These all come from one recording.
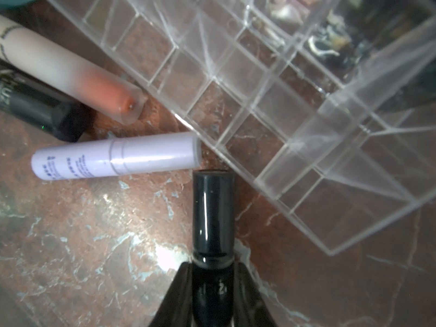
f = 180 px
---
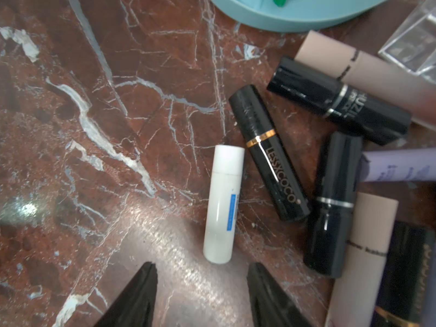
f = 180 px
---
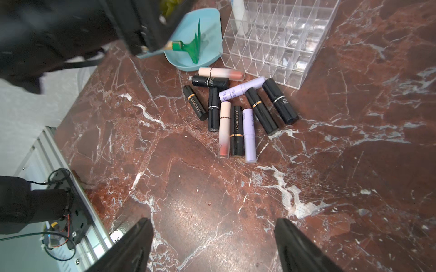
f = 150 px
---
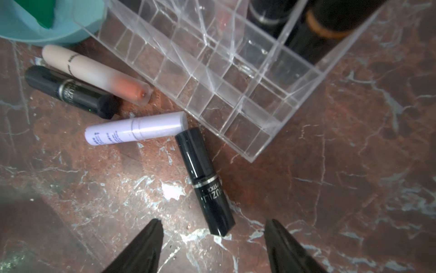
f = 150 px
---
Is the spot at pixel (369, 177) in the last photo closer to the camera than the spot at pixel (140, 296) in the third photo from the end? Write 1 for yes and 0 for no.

0

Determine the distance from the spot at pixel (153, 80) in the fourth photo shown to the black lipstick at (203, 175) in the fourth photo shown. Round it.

9 centimeters.

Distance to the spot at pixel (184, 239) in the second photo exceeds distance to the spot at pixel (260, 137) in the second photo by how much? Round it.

2 centimeters.

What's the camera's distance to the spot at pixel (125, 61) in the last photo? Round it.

14 centimeters.

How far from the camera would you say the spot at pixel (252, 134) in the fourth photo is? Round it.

12 centimeters.

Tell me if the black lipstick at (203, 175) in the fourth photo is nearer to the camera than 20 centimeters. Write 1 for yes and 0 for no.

1

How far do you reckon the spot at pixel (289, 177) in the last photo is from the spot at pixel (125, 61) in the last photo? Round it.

17 centimeters.

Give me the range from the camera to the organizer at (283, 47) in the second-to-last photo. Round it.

25 centimeters.

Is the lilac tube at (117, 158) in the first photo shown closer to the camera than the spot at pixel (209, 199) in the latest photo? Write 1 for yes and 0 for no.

1

